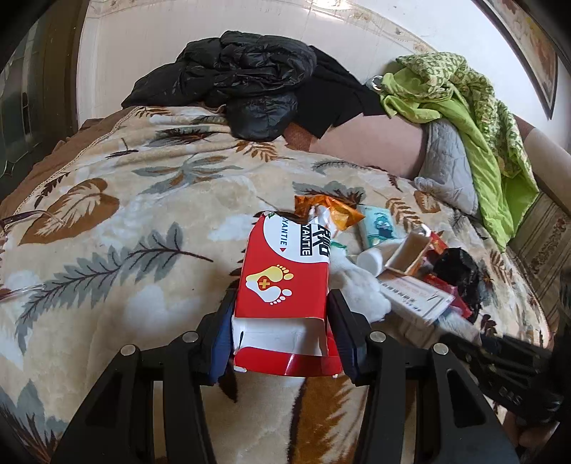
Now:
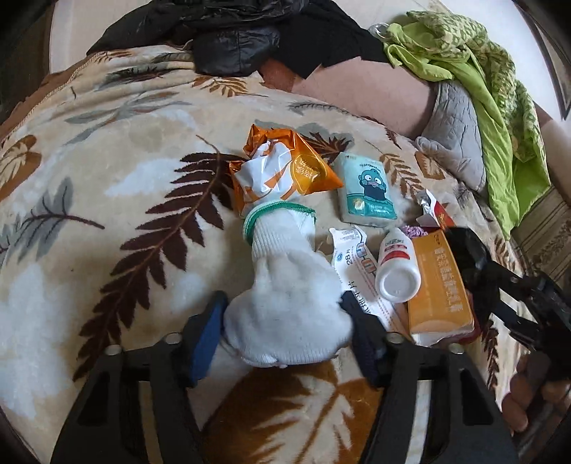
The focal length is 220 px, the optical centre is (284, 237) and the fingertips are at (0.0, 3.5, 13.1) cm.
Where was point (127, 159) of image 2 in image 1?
[219, 214]
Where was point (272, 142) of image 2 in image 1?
[315, 206]
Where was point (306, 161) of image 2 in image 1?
[339, 210]
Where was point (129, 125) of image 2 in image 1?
[213, 187]
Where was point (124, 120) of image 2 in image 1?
[206, 182]
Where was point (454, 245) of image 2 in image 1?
[451, 259]
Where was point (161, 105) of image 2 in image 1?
[218, 168]
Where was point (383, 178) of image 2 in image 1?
[390, 222]
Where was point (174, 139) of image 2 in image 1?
[244, 200]
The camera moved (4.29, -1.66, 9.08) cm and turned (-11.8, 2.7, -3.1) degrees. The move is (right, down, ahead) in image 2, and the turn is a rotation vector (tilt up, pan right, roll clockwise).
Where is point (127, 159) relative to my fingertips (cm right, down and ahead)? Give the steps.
Same point in image 1: (219, 214)
Lens distortion: too large to triangulate
Depth by eye ≈ 13.6 cm
Right of the camera ≈ -12.6 cm
Down from the camera ≈ -6.3 cm
Offset = (right, down, depth) − fingertips = (-12.6, -6.3, 13.6) − (0.0, 3.5, 13.1) = (-12.6, -9.8, 0.5) cm
Between the fingers? no
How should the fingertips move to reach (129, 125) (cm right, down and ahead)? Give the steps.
Same point in image 1: (213, 187)
Lens distortion: too large to triangulate
Depth by eye ≈ 13.8 cm
Right of the camera ≈ -13.6 cm
Down from the camera ≈ -9.9 cm
Offset = (right, down, depth) − fingertips = (-13.6, -9.9, 13.8) − (0.0, 3.5, 13.1) = (-13.6, -13.4, 0.7) cm
Between the fingers? no
